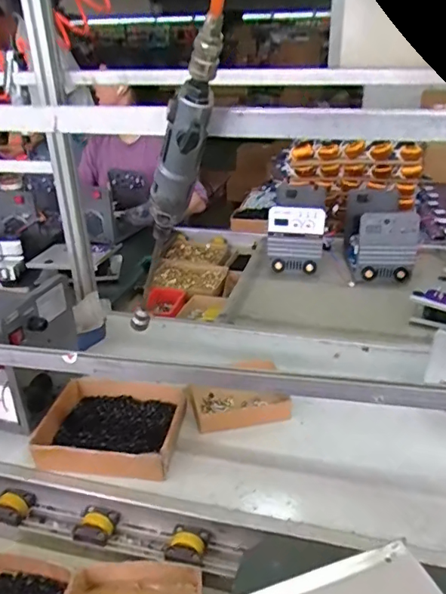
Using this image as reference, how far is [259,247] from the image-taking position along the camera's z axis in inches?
65.92

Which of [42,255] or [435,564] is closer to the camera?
[435,564]

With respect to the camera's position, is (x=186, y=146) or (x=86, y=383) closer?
(x=186, y=146)

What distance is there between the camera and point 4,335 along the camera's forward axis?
0.802m

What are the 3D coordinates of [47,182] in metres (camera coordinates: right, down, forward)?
(-0.573, -0.374, 1.665)

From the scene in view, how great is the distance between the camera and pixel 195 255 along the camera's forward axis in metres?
1.735

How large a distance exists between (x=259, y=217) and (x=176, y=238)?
311 millimetres

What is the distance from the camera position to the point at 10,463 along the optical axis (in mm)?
847

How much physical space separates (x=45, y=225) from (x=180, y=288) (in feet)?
1.772

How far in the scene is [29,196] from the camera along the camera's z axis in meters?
1.738

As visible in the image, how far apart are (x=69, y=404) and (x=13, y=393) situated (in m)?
0.101

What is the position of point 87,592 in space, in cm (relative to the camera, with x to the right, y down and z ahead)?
(-19.5, 42.5, 72.5)

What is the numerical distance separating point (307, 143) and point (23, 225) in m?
0.959

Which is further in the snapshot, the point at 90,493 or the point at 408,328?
the point at 408,328

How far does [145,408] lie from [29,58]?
0.754m

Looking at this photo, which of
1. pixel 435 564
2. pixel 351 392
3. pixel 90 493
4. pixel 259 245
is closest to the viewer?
pixel 351 392

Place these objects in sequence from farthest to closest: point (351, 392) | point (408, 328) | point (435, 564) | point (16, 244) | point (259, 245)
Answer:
point (259, 245), point (16, 244), point (408, 328), point (435, 564), point (351, 392)

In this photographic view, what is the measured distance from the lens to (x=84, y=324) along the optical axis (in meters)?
1.134

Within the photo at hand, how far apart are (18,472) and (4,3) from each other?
5.614ft

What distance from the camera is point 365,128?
46.2 cm

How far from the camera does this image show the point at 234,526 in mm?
745

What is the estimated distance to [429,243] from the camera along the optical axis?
5.501 ft

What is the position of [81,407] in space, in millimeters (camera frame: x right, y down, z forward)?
(-262, 206, 942)
